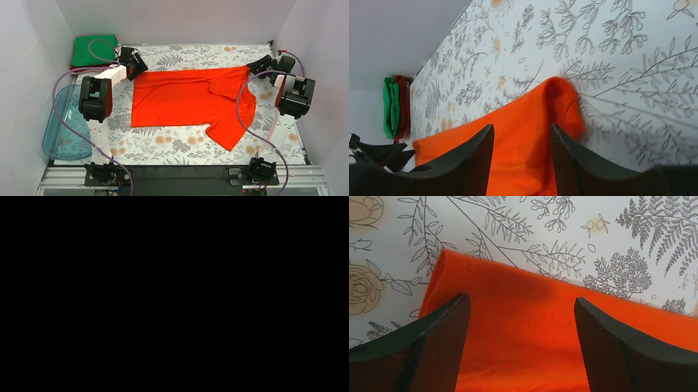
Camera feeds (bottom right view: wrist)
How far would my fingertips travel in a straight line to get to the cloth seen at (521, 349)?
About 4.7 cm straight-line.

